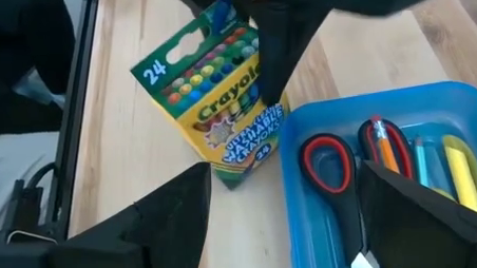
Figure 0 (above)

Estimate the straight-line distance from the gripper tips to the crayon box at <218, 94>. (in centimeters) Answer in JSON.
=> {"answer_cm": 9}
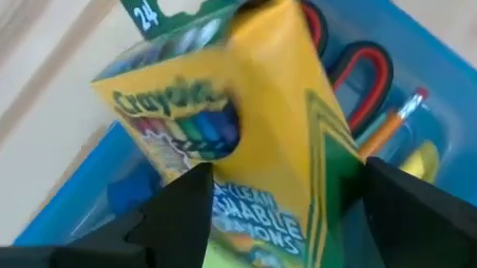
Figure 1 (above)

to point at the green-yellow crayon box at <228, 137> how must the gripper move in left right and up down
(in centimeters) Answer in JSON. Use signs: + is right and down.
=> {"right_cm": -2, "down_cm": -2}
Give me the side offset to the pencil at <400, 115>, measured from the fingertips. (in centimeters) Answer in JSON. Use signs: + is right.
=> {"right_cm": 6}
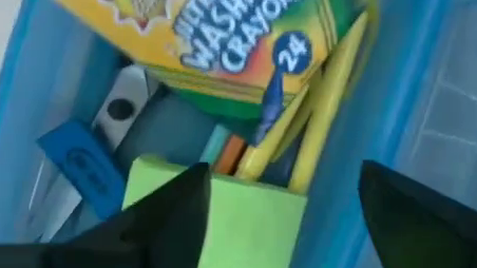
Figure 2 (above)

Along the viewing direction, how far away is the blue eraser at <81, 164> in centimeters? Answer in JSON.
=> {"answer_cm": 14}
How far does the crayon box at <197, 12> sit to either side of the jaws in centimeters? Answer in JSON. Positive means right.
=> {"right_cm": -3}
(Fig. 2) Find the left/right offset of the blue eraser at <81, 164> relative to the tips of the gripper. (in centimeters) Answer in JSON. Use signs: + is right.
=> {"right_cm": -8}
